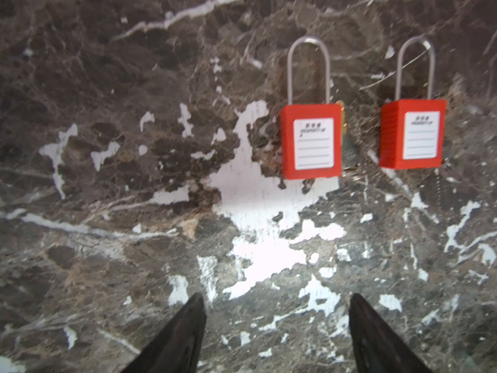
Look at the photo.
Input: To tow the marble over to the red padlock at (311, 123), which way should the robot drag it, right or left?
Output: right
Input: Rotate the picture so its left edge becomes the top. Is the marble now below or above the silver shackle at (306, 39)?
Output: above
